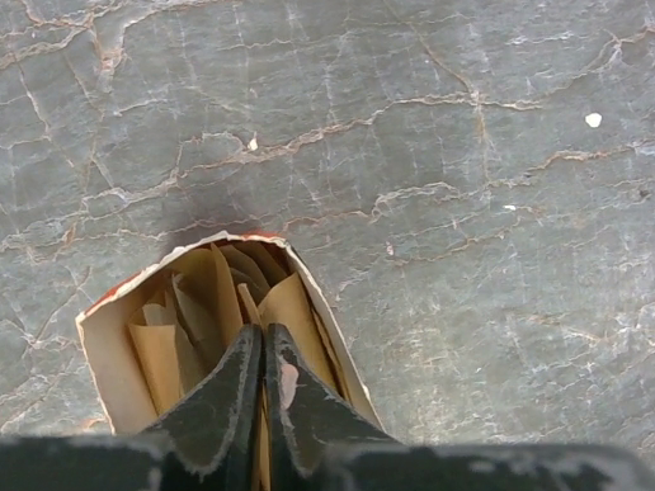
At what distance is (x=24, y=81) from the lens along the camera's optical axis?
9.19 inches

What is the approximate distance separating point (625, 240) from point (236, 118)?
0.630ft

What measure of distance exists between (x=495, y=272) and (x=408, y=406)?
7.7 cm

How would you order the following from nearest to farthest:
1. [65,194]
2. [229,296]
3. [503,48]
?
[229,296] → [65,194] → [503,48]

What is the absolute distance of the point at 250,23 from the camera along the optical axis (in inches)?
9.65

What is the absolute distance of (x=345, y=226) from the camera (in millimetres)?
258

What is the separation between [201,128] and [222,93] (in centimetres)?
1.9

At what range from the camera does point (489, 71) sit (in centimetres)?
26.1

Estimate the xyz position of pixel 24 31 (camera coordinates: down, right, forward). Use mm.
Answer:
(-95, -134, 232)

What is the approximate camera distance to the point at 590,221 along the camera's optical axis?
27.3 centimetres

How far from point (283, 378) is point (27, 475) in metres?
0.072

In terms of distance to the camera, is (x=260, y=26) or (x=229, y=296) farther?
(x=260, y=26)

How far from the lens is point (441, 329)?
268 mm

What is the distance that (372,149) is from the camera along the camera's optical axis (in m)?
0.257

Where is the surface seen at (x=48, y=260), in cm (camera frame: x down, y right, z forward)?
(0.7, -12.9, 24.1)

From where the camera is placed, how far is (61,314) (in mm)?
243

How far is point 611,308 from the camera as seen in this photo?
27.8 centimetres

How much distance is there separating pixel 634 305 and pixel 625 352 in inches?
0.92

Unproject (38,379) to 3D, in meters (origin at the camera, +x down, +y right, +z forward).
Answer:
(0.064, -0.137, 0.244)

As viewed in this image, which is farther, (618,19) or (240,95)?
(618,19)

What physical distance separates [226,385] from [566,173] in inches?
8.79

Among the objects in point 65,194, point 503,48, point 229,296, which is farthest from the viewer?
point 503,48
